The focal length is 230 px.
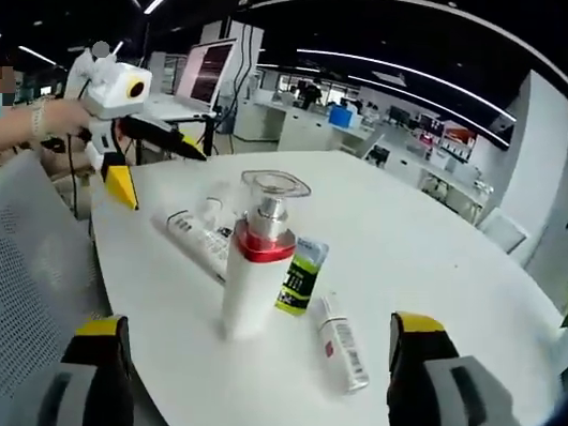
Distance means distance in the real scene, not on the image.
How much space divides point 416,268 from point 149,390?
46.3cm

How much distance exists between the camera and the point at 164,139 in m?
0.261

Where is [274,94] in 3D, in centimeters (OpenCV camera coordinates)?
(-11.9, -212.0, 365.7)

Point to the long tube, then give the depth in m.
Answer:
(200, 241), 0.280 m

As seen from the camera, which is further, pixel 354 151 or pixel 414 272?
pixel 354 151

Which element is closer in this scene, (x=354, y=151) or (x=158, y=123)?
(x=158, y=123)

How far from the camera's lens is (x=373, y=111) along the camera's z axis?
4492mm

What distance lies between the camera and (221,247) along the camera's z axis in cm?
28.9

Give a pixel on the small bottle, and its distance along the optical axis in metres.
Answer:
(341,341), 0.194 metres

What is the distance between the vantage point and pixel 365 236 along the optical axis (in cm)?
44.5

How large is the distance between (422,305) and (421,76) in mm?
5132

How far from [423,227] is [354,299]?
43.1 centimetres

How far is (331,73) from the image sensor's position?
4.593 meters

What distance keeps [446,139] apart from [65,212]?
17.068 ft

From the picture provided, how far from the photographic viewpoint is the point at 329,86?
474.3 cm

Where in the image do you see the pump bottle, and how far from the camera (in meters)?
(254, 270), 0.144 meters

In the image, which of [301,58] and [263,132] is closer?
[263,132]

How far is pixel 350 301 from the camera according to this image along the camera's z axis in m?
0.282

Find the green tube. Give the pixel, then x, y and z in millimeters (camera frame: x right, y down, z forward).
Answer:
(300, 276), at (23, 86, 297)

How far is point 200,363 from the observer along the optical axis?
166mm

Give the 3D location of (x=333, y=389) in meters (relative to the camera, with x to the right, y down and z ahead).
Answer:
(0.055, 0.173, 0.170)
